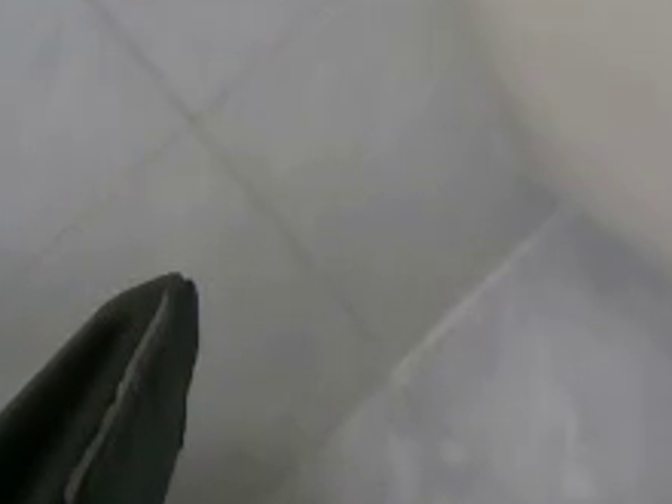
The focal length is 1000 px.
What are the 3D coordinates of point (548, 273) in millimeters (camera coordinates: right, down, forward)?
(213, 22, 989)

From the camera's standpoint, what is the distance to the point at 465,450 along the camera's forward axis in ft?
3.063

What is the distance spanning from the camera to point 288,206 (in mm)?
823

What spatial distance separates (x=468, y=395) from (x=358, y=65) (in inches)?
13.78

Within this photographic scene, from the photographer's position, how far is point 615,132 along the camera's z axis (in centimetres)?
69.5

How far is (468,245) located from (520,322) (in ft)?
0.300

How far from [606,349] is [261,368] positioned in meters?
0.319

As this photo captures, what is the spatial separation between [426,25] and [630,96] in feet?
0.694

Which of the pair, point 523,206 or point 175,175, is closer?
point 175,175

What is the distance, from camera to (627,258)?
95.8 centimetres

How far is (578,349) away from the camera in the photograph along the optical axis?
93.2 cm

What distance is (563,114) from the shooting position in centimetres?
75.4

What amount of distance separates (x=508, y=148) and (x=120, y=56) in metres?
0.381

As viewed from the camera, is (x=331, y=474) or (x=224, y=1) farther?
(x=331, y=474)

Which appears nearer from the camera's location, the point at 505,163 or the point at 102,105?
the point at 102,105

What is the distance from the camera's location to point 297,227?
84.1 cm

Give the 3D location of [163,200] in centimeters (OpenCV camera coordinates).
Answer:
(-12.0, -3.5, 75.9)

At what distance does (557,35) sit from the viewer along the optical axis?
2.182ft

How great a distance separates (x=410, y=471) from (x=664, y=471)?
0.242 m

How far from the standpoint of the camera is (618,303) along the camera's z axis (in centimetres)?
93.7

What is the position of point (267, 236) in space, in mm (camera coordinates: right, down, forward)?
(-52, -11, 830)
